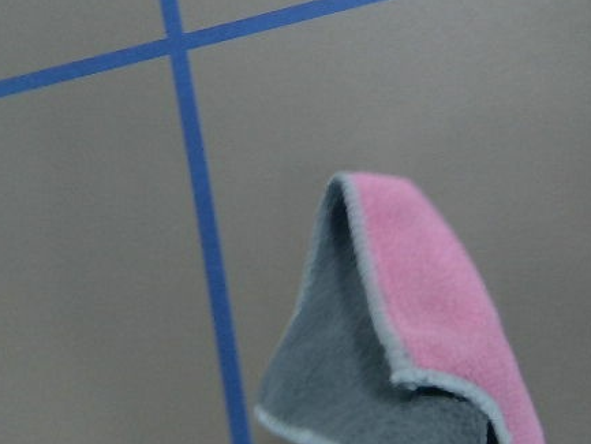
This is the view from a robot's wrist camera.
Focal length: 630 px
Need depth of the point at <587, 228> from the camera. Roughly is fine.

The depth is 12 inches.

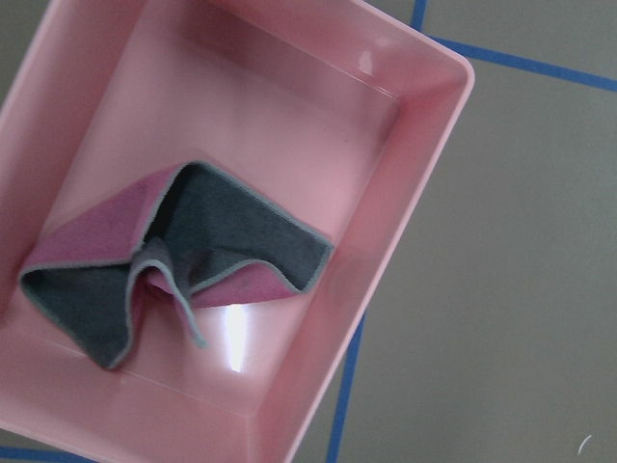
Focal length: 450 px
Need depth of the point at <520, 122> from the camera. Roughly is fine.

The depth is 16 inches.

